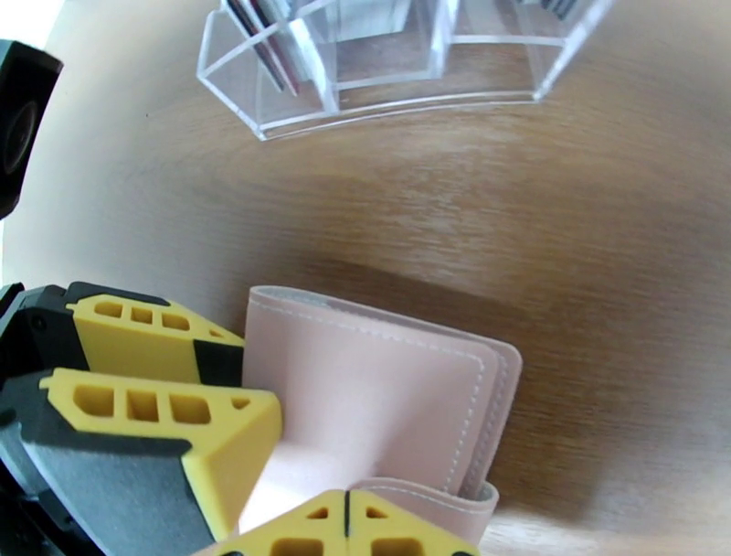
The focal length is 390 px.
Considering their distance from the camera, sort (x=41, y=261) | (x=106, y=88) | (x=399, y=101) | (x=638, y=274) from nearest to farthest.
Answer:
(x=638, y=274) → (x=399, y=101) → (x=106, y=88) → (x=41, y=261)

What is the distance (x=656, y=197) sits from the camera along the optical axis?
7.3cm

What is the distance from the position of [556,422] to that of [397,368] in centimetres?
4.8

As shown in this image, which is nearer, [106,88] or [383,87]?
[383,87]

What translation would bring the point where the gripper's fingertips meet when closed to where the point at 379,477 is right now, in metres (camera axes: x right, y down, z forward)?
(0.004, -0.002, 0.006)

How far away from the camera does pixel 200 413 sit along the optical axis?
82mm

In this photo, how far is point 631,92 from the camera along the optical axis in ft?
0.231

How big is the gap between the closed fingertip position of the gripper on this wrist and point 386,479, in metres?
0.008

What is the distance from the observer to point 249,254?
129 mm

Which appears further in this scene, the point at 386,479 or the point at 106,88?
the point at 106,88

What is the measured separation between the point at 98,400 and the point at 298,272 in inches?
2.86

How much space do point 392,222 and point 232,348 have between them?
0.060 m

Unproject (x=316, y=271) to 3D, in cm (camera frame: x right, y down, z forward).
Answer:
(-1.3, -1.0, 11.8)

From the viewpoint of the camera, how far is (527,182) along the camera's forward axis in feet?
0.291

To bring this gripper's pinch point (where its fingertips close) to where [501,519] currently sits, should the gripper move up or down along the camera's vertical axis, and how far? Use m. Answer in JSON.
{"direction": "down", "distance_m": 0.019}

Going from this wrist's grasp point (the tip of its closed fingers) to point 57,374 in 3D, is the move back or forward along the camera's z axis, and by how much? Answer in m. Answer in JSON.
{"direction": "back", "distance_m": 0.025}

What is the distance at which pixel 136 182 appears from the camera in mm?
159

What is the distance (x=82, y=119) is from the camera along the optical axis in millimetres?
191

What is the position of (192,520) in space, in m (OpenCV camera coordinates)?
(-0.037, 0.049, 0.070)

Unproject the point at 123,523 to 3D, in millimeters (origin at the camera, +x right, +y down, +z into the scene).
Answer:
(-53, 50, 63)

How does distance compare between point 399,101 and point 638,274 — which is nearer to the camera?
point 638,274

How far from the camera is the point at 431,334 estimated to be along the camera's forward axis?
3.56 inches

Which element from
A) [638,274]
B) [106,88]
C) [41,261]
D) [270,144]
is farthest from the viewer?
[41,261]

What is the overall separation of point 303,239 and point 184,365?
0.054 m

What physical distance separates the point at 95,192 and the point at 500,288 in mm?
220

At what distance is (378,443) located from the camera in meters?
0.097

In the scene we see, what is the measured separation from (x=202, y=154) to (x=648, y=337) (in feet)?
0.542
